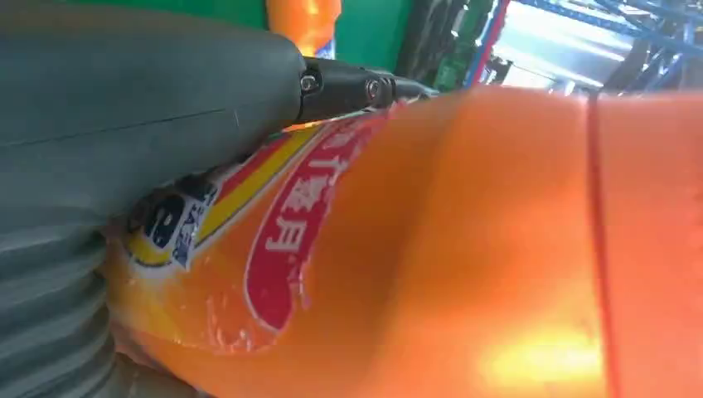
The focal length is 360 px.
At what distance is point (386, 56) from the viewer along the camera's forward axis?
2.555ft

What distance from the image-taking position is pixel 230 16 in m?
0.32

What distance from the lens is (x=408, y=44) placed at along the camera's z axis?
80.9cm
